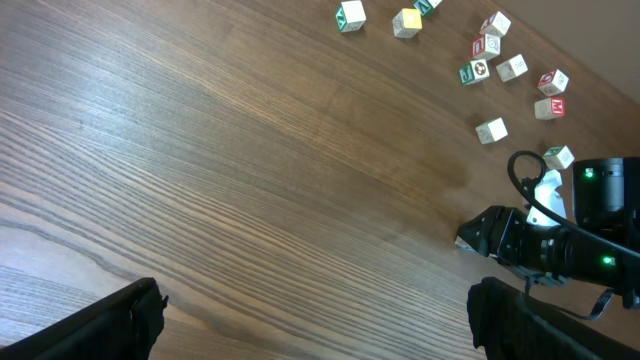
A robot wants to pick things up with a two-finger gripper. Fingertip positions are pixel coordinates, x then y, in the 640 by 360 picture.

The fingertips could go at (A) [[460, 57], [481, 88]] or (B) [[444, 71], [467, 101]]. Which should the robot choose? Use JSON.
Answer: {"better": "A", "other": "misses"}

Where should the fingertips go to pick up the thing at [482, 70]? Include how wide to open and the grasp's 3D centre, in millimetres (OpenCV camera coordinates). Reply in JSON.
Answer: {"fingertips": [[451, 64], [487, 85]], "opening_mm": 75, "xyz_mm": [245, -174, 530]}

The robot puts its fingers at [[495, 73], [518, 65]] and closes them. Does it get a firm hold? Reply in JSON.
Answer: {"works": true}

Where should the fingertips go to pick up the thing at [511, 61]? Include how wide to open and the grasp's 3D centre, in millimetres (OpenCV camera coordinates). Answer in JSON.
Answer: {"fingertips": [[502, 58], [513, 80]], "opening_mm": 43, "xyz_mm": [324, -191, 555]}

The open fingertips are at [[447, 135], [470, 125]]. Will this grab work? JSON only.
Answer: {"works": false, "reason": "misses"}

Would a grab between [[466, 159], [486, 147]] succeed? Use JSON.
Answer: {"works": false, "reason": "finger_hits_object"}

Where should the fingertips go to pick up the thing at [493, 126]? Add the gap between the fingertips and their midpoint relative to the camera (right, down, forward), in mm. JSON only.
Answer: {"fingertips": [[485, 148], [486, 117]], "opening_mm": 52, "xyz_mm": [272, -79, 530]}

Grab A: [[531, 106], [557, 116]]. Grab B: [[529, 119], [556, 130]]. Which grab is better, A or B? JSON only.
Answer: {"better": "A", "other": "misses"}

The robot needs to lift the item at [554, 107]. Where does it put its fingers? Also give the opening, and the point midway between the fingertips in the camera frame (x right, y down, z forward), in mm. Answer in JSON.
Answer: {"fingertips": [[544, 95], [549, 126]], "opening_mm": 56, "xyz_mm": [404, -125, 573]}

